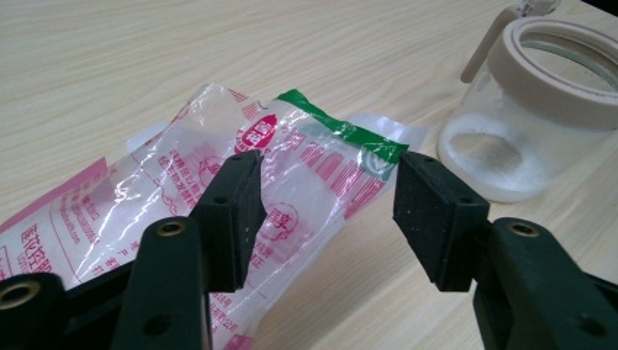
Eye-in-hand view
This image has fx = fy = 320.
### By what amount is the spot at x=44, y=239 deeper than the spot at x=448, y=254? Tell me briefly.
Something like 5 centimeters.

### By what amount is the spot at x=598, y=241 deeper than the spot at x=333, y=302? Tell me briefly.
Something like 4 centimeters.

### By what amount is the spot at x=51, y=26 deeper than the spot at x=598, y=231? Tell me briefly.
Something like 8 centimeters.

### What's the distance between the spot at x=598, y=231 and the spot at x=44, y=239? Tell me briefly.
About 32 centimeters, straight-line.

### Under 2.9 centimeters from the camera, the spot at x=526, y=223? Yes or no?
no

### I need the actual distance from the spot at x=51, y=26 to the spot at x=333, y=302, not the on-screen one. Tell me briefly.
It comes to 35 centimeters.

